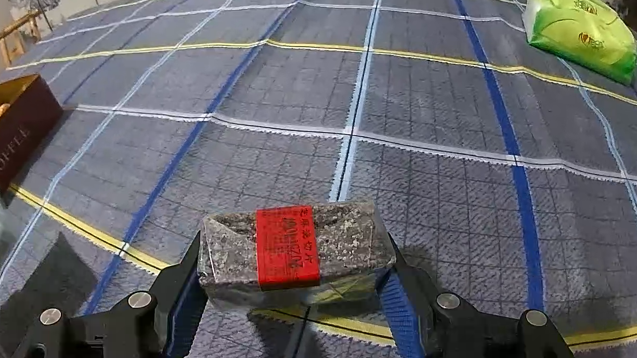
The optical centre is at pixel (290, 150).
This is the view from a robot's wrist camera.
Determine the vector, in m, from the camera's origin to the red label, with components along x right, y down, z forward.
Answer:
(0.000, 0.029, 0.093)
